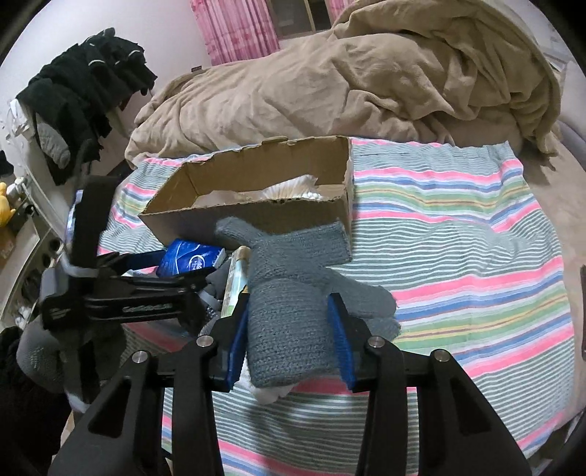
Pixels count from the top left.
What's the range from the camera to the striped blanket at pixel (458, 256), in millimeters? 171 millimeters.
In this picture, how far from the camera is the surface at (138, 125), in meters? Somewhere near 0.607 meters.
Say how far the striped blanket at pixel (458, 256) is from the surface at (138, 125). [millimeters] 936 millimeters
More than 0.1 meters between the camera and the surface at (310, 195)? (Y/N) Y
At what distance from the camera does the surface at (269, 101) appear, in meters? The depth is 0.374 meters.
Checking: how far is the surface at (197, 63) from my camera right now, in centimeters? 196.2 centimeters from the camera.
